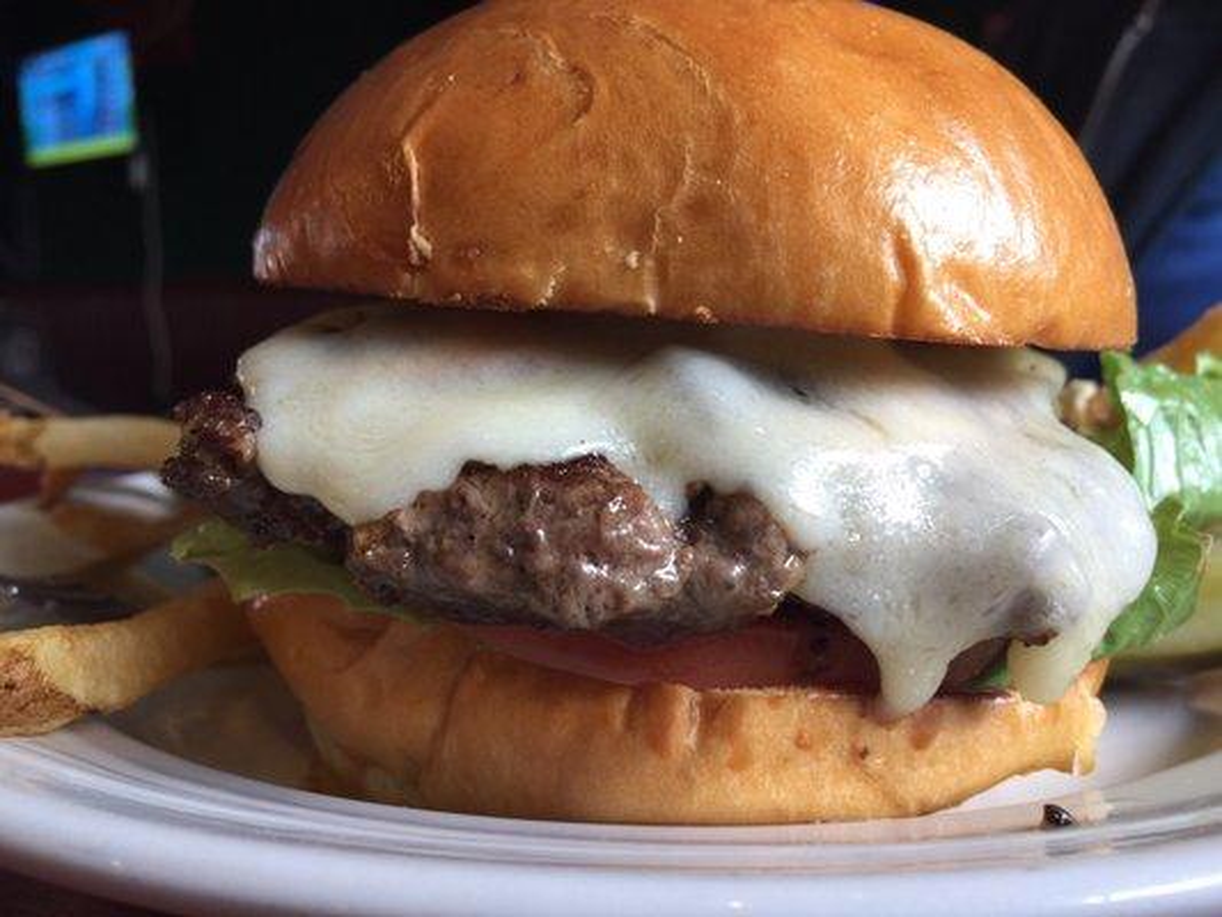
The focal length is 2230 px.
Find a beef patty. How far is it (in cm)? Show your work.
Location: (542, 551)
Opposite edges: (163, 468), (1003, 647)
Size in pixels = sqrt((1003 - 163)^2 + (647 - 468)^2) = 859 px
Physical size ≈ 10.0 cm
Distance from the camera = focal length * physical size / size in pixels = 2230 * 10.0 / 859 = 26.0 cm
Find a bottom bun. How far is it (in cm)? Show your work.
Location: (636, 734)
Opposite edges: (292, 686), (1090, 769)
Size in pixels = sqrt((1090 - 292)^2 + (769 - 686)^2) = 802 px
Physical size ≈ 10.0 cm
Distance from the camera = focal length * physical size / size in pixels = 2230 * 10.0 / 802 = 27.8 cm
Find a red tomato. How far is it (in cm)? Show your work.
Location: (705, 656)
Opposite edges: (466, 629), (874, 665)
Size in pixels = sqrt((874 - 466)^2 + (665 - 629)^2) = 410 px
Physical size ≈ 5.0 cm
Distance from the camera = focal length * physical size / size in pixels = 2230 * 5.0 / 410 = 27.2 cm
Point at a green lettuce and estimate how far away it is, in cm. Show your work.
Location: (1168, 489)
Opposite edges: (1133, 649), (1197, 356)
Size in pixels = sqrt((1197 - 1133)^2 + (649 - 356)^2) = 300 px
Physical size ≈ 4.7 cm
Distance from the camera = focal length * physical size / size in pixels = 2230 * 4.7 / 300 = 34.9 cm
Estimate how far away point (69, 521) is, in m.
0.370
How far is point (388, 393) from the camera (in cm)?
27.4
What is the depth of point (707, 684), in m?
0.272
